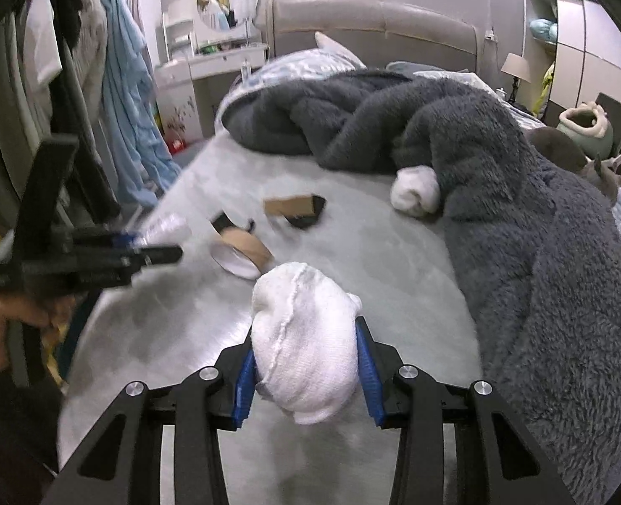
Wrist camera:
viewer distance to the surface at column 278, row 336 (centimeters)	9.7
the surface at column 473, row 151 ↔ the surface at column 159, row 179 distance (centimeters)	142.1
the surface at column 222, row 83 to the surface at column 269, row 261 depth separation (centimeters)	118.9
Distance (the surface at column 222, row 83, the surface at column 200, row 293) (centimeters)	179.3
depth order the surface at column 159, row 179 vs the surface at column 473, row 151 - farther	surface at column 159, row 179
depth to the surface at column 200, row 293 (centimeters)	22.3
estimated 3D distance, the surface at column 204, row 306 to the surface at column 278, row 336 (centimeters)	14.1
